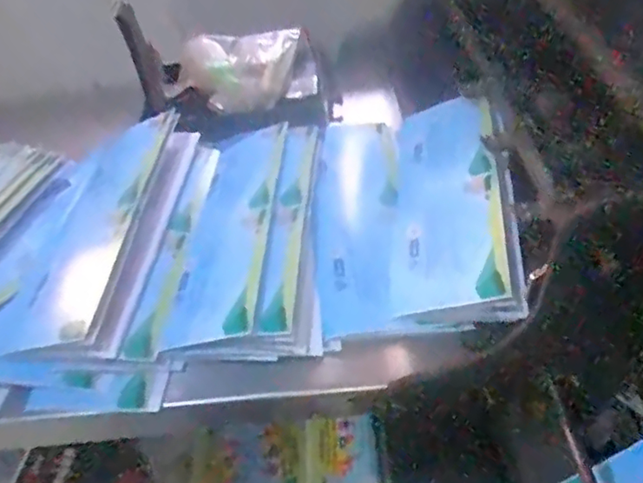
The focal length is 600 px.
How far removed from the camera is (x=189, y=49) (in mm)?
794

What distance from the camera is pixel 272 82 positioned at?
759 mm

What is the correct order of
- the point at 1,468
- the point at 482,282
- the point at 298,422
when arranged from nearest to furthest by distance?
1. the point at 482,282
2. the point at 298,422
3. the point at 1,468

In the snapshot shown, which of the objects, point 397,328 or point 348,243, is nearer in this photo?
point 397,328

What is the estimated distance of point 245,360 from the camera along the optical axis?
1.728 ft

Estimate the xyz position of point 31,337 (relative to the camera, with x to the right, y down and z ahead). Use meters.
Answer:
(-0.258, 0.085, 0.533)

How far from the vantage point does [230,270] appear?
0.550m

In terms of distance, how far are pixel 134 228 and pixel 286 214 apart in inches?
5.90

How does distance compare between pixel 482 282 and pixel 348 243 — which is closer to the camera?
pixel 482 282

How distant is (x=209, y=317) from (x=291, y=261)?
9.7 centimetres

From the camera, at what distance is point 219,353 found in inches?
20.46

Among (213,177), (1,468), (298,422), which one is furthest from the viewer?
(1,468)

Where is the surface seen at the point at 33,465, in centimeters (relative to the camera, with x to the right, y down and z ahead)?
(-68.5, 53.2, 142.6)

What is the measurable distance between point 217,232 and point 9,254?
21.1 cm

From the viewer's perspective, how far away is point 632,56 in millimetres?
569

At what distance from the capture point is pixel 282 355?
51.8 cm

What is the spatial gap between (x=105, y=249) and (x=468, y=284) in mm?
348

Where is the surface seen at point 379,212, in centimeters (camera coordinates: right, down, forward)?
(6.2, -3.1, 64.2)

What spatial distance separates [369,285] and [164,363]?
0.197 m

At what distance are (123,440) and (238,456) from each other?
430 mm

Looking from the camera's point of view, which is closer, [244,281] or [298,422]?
[244,281]

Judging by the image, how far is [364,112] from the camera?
2.541 ft

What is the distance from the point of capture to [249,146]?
2.325 feet
